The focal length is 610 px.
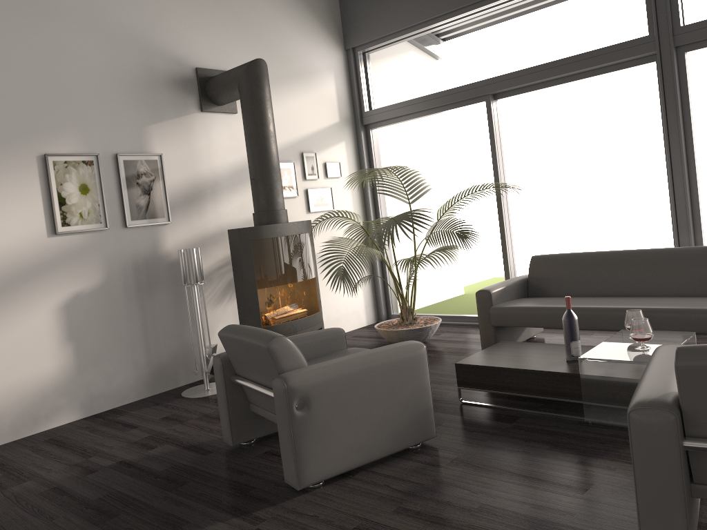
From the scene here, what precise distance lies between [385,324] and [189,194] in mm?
2115

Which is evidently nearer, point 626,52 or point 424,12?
point 626,52

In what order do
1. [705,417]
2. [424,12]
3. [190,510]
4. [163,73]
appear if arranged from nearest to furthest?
1. [705,417]
2. [190,510]
3. [163,73]
4. [424,12]

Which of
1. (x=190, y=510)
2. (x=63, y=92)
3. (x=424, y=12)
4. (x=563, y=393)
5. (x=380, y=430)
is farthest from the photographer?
(x=424, y=12)

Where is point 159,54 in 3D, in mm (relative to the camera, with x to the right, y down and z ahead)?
(-1617, -1557, 5089)

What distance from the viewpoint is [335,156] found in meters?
6.60

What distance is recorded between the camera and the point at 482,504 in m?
2.48

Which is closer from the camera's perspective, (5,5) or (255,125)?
(5,5)

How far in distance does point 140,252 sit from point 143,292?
32cm

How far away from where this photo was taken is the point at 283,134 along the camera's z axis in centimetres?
606

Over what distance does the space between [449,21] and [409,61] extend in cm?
172

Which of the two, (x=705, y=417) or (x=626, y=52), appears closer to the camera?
(x=705, y=417)

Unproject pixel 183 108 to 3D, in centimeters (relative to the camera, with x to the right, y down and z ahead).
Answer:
(-146, -113, 523)

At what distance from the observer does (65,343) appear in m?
4.39

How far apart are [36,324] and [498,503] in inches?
132

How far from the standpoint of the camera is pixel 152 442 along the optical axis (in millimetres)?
3741

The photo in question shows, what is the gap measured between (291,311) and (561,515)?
3253 millimetres

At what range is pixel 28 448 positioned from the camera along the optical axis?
12.8ft

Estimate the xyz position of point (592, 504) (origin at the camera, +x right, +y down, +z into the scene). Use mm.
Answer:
(929, 1024, 2382)

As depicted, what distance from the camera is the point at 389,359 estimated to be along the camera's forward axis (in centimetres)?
302

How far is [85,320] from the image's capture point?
4.51 metres

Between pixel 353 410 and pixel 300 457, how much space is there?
0.33 metres

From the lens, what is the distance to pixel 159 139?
5046 millimetres
